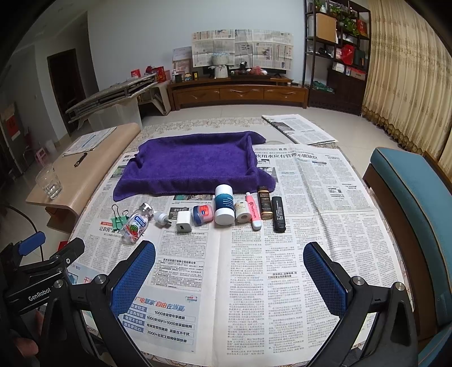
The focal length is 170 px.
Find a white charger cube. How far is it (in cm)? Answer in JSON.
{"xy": [183, 222], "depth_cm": 29.8}
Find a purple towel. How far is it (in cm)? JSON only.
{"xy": [195, 164], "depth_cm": 45.2}
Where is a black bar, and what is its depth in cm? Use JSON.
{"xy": [278, 214], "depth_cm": 31.9}
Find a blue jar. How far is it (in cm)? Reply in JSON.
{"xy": [202, 214], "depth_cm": 31.8}
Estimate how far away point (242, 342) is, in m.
0.175
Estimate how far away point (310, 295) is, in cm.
21.6
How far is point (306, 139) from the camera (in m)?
0.535
